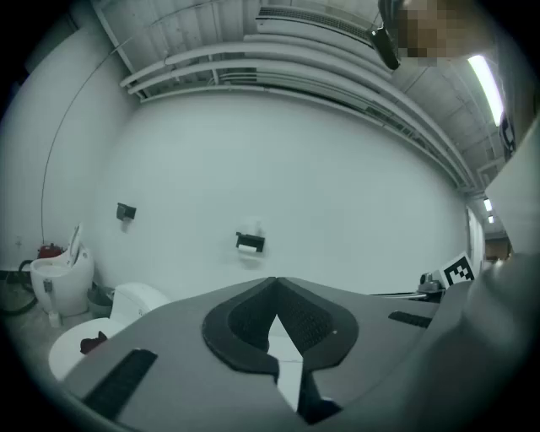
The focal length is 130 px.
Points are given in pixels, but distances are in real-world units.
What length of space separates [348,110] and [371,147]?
1.517 ft

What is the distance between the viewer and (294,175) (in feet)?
2.960

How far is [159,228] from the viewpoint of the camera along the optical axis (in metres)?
0.783

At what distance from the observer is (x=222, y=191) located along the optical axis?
854mm

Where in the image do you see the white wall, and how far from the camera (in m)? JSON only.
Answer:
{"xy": [354, 194], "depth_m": 0.907}

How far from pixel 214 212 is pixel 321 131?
44.77 inches

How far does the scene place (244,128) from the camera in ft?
3.132

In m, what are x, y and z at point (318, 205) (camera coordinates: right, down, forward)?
(0.334, -0.072, 0.873)

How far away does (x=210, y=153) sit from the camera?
2.950ft

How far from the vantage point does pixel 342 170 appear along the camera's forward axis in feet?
3.076

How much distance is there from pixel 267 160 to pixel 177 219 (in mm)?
797

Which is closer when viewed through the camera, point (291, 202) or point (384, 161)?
point (291, 202)

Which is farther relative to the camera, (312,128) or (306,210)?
(312,128)

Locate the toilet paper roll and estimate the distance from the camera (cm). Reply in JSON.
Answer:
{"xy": [246, 247], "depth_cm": 70.8}

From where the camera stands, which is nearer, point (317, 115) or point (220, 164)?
point (220, 164)

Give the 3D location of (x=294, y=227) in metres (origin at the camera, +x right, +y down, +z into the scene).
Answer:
(0.156, 0.079, 0.838)

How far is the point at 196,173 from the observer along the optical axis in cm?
86.6

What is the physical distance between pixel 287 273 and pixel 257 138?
1041 mm

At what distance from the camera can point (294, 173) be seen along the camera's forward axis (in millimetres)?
904
